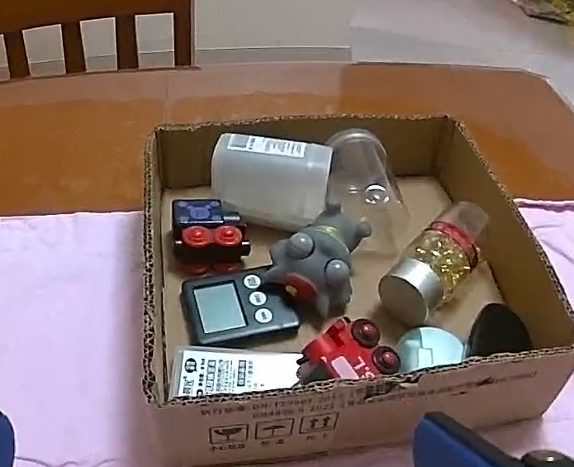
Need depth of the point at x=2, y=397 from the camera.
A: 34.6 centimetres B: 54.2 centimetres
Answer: A
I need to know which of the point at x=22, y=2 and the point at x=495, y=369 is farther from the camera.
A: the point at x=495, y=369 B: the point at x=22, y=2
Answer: B
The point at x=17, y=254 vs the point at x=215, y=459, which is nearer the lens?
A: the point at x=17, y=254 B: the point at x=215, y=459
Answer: B
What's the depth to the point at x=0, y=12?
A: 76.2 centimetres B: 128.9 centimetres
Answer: A
